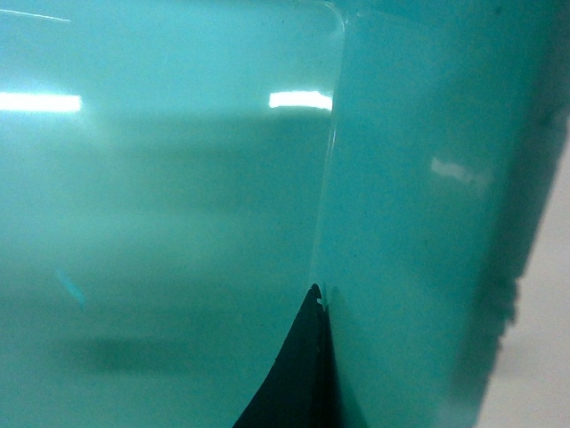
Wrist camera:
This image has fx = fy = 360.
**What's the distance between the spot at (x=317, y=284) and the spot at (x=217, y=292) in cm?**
About 4.4 cm.

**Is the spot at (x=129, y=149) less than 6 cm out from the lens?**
No.

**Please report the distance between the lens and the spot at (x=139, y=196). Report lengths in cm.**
About 13.2 cm.

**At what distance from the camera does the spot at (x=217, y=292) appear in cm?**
About 14.0 cm.

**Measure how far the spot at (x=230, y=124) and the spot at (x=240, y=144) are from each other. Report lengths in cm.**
About 0.8 cm.

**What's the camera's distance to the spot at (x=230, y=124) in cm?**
About 12.3 cm.

